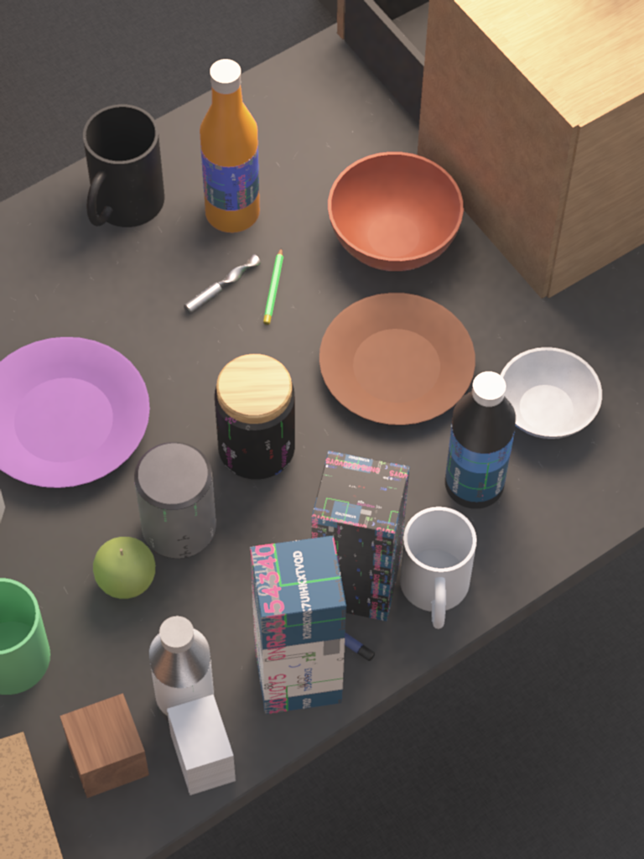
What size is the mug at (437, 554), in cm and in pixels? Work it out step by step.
Real size ≈ 10.5 cm
Opposite edges: (428, 610), (445, 508)
Size in the image = √((445 - 428)² + (610 - 508)²) = 103 px
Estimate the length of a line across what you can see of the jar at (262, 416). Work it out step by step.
Real size ≈ 7.7 cm
Opposite edges: (215, 416), (294, 416)
Size in the image = 294 - 215 = 79 px
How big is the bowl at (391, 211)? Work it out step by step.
Real size ≈ 14.3 cm
Opposite edges: (329, 211), (462, 211)
Size in the image = 462 - 329 = 133 px
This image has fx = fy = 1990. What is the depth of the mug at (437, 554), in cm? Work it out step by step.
Depth = focal length · real size / size in the image = 1990 · 10.5 / 103 = 202.9 cm
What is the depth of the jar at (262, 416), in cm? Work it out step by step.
Depth = focal length · real size / size in the image = 1990 · 7.7 / 79 = 194.0 cm
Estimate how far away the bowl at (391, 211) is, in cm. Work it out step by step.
Depth = focal length · real size / size in the image = 1990 · 14.3 / 133 = 214.0 cm
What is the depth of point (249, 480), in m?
2.014
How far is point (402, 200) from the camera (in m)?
2.182
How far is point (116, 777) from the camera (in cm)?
182.8
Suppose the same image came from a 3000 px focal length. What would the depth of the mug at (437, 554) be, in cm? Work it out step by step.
Depth = focal length · real size / size in the image = 3000 · 10.5 / 103 = 305.8 cm
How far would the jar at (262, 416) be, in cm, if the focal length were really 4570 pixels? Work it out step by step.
Depth = focal length · real size / size in the image = 4570 · 7.7 / 79 = 445.4 cm
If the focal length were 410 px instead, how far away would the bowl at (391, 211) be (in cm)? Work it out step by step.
Depth = focal length · real size / size in the image = 410 · 14.3 / 133 = 44.1 cm
